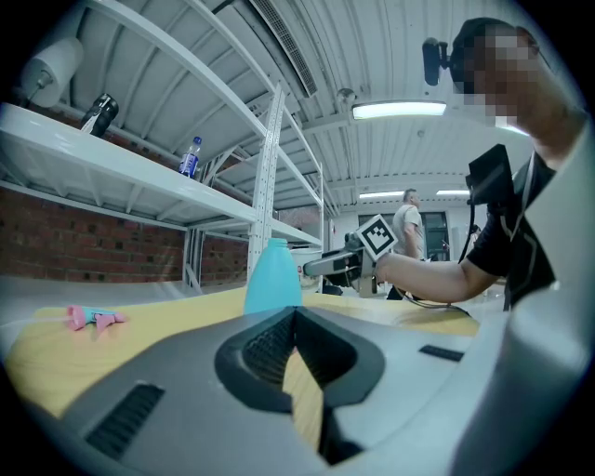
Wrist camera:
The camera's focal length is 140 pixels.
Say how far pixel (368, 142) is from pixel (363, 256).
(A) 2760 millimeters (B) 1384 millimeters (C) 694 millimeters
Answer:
(A)
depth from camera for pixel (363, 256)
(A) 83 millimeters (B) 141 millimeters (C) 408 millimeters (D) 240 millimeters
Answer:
(D)
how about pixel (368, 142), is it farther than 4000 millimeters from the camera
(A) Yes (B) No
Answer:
(B)
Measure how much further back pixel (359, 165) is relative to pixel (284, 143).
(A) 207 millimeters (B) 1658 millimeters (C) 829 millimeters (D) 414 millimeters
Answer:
(B)
